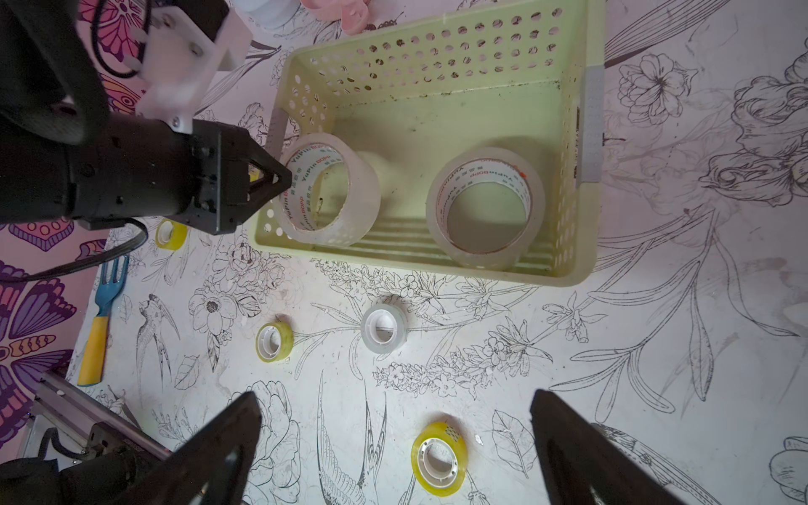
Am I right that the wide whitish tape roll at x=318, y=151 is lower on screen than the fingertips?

No.

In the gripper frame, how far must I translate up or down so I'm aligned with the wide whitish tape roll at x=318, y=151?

4.3 cm up.

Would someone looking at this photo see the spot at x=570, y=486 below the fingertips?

Yes.

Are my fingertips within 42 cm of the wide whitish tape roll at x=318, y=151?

Yes.

